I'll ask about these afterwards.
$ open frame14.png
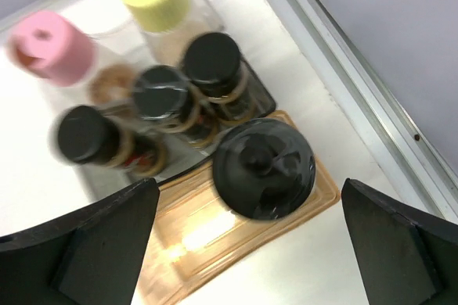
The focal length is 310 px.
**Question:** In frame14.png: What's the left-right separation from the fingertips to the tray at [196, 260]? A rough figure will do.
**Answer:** My estimate is 5 cm left.

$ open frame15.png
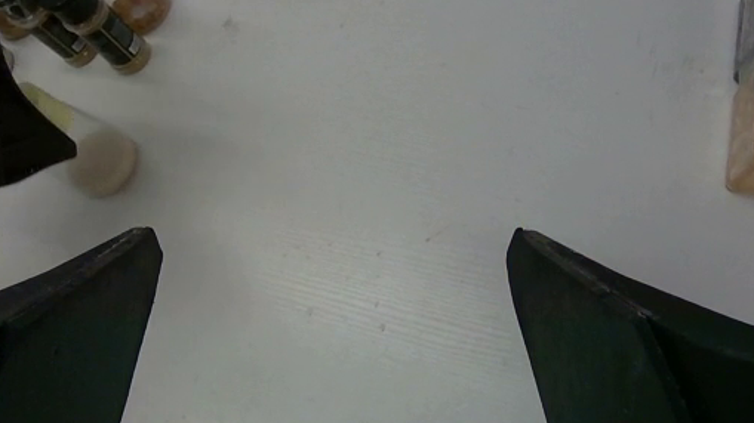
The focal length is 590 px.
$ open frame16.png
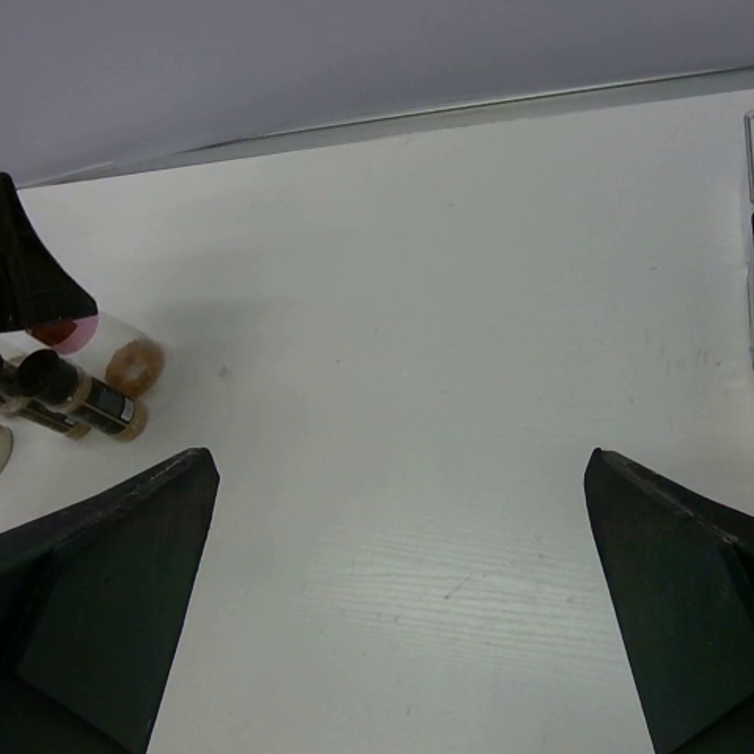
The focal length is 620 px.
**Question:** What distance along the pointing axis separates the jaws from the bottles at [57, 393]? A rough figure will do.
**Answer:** The bottles at [57, 393]: 21 cm.

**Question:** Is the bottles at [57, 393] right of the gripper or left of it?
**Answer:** Hmm, left.

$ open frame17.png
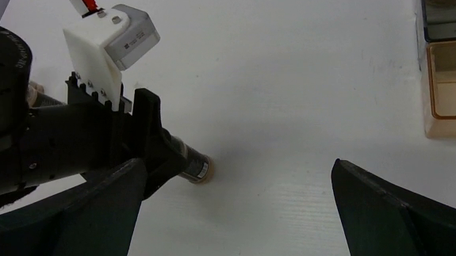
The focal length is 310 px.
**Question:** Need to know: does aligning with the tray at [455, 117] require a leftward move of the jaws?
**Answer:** no

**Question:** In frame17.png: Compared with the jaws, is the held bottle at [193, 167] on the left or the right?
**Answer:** Left for the held bottle at [193, 167].

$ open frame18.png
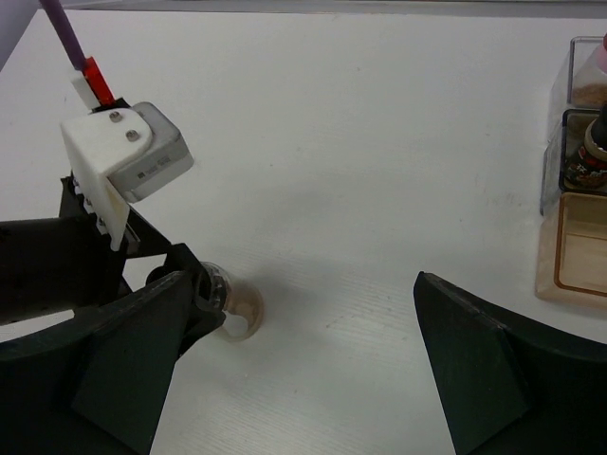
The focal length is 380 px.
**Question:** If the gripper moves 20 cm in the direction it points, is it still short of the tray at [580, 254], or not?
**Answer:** no

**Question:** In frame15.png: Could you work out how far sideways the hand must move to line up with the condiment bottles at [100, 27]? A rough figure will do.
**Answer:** It comes to 19 cm left.

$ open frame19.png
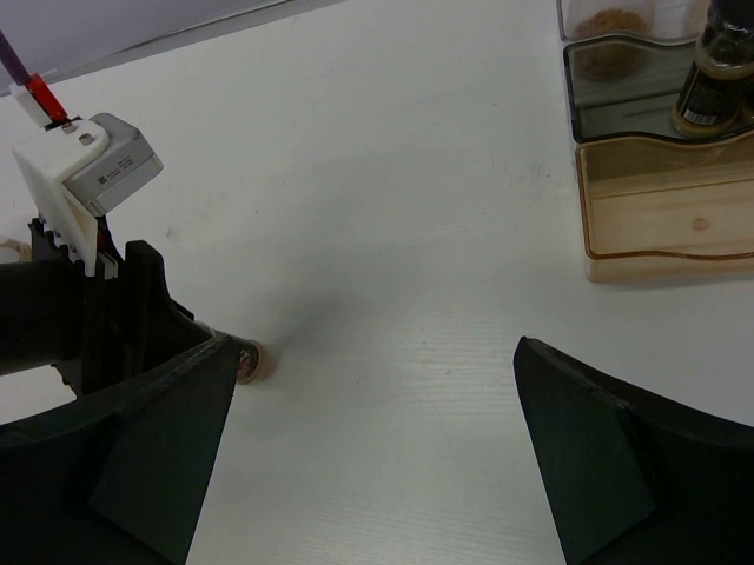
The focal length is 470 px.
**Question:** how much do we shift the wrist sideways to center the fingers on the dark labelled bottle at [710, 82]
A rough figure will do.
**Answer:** Approximately 20 cm right.

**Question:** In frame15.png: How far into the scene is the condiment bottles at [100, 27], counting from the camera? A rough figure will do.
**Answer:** About 48 cm from the camera.

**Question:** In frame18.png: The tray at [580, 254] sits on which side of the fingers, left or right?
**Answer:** right

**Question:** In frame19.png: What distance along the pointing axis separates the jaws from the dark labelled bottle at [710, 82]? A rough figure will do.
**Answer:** 19 cm forward.

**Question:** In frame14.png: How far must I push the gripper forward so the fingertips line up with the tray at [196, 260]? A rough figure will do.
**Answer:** Estimated 2 cm.

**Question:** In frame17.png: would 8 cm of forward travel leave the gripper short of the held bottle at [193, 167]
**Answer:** yes

